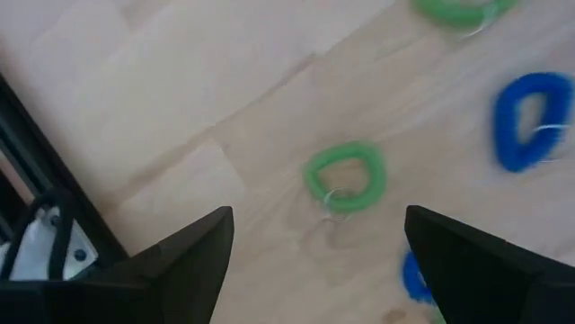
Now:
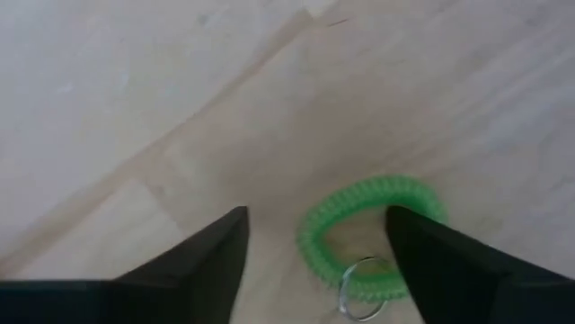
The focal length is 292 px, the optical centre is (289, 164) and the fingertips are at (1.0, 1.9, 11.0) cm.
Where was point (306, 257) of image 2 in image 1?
[307, 186]
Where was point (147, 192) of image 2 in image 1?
[219, 146]
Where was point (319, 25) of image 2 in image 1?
[322, 61]
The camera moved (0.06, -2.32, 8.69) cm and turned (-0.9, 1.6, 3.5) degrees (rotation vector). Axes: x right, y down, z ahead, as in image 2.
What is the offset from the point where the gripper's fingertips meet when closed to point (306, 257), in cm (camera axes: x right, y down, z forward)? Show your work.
Same point in image 1: (307, 186)
Lens distortion: small
Without the rotation = (307, 186) rotated by (0.9, -1.6, -3.5) degrees = (300, 180)
Shift in y = 180 - 257 = -77 px
Pixels from centre = 180 - 164 = 16 px
Depth = (focal length * move down - pixels from centre * move ahead) / shift = (292 * (-2.32) - 16 * 8.69) / (-77) = (-677.44 - 139.04) / (-77) = -816.48 / (-77) = 10.6 cm
Right of the camera = (x - centre x) * depth / focal length = (306 - 289) * 10.6 / 292 = 0.6 cm
Down from the camera = (y - centre y) * depth / focal length = (257 - 164) * 10.6 / 292 = 3.4 cm
From the fingertips = (right, down, depth) - fingertips = (0.6, 3.4, 10.6) - (1.0, 1.9, 11.0) = (-0.4, 1.5, -0.4) cm
Between the fingers? maybe
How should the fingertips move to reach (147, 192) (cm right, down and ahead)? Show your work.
Same point in image 1: (219, 146)
Lens distortion: small
Without the rotation = (219, 146) rotated by (0.9, -1.6, -3.5) degrees = (209, 146)
Shift in x = 209 - 147 = 62 px
Pixels from centre = 209 - 289 = -80 px
Depth = (focal length * move right - pixels from centre * move ahead) / shift = (292 * 0.06 - (-80) * 8.69) / 62 = (17.52 - (-695.2)) / 62 = 712.72 / 62 = 11.5 cm
Right of the camera = (x - centre x) * depth / focal length = (147 - 289) * 11.5 / 292 = -5.6 cm
Down from the camera = (y - centre y) * depth / focal length = (192 - 164) * 11.5 / 292 = 1.1 cm
From the fingertips = (right, down, depth) - fingertips = (-5.6, 1.1, 11.5) - (1.0, 1.9, 11.0) = (-6.6, -0.8, 0.5) cm
Between the fingers? no
